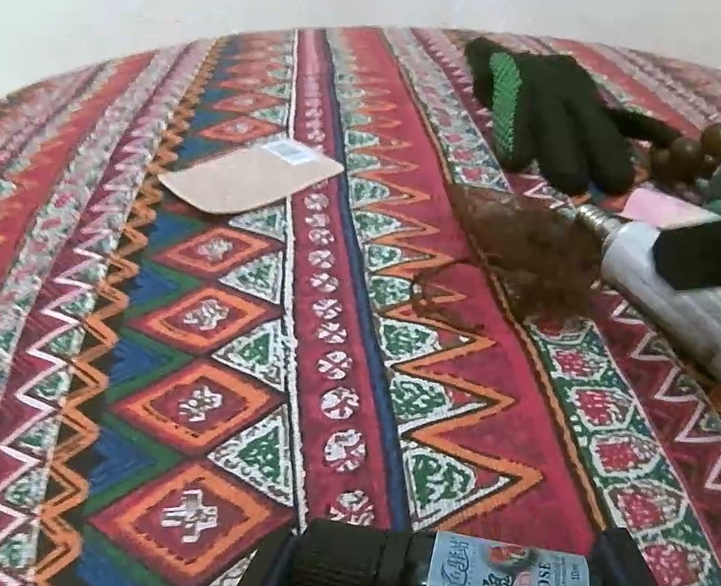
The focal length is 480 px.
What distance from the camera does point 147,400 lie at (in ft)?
0.459

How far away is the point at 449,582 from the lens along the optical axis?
0.077 meters

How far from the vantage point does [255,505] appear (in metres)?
0.115

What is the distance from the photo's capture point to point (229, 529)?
0.110 metres

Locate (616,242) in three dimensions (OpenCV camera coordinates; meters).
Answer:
(0.082, -0.019, 0.144)

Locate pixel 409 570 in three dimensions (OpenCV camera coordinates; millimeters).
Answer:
(8, 52, 81)

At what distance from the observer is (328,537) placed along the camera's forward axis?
0.304ft

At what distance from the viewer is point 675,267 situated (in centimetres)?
12.0

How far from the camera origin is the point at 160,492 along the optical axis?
0.118 m

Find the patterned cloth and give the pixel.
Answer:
(222, 405)

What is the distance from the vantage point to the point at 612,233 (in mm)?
148

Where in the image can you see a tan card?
(253, 181)
